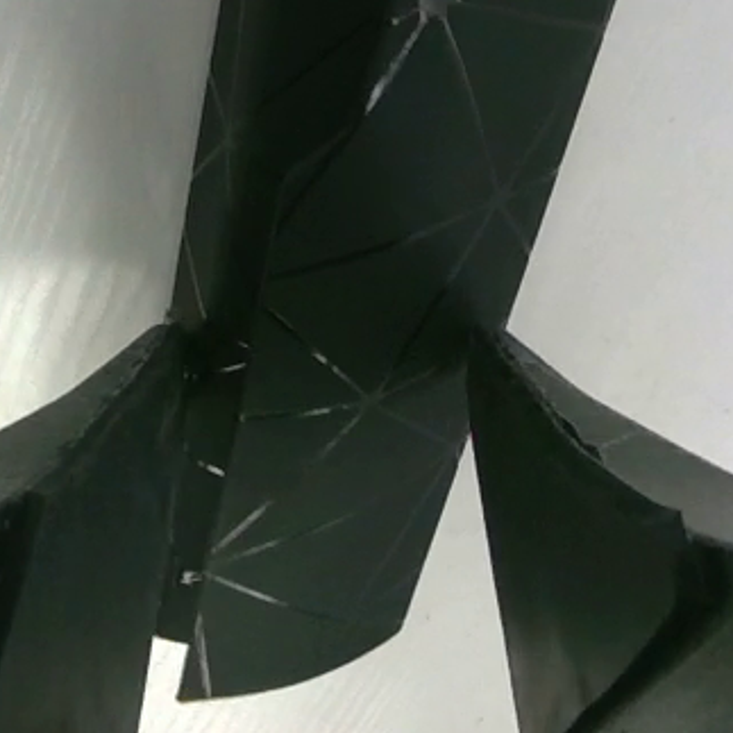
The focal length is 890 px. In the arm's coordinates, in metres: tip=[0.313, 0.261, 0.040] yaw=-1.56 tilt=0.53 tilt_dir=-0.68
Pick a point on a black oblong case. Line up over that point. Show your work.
Black oblong case: pixel (396, 123)
Going straight down, the gripper lands at: (327, 341)
Error right in the image: about 0.008 m
Error up in the image: about 0.041 m
Image right, in the arm's axes = (cos(yaw), sin(yaw)) = (cos(-1.56), sin(-1.56)) = (0.011, -1.000)
Image up, in the arm's axes = (-sin(yaw), cos(yaw)) = (1.000, 0.011)
Move = error right * image right + error up * image up = 0.008 * (0.011, -1.000) + 0.041 * (1.000, 0.011) = (0.041, -0.008) m
Goal = tip + move = (0.313, 0.261) + (0.041, -0.008) = (0.354, 0.253) m
Length of the move = sqrt(0.041^2 + (-0.008)^2) = 0.042 m
Already lined up (within 0.02 m)? 0.042 >= 0.02, so no
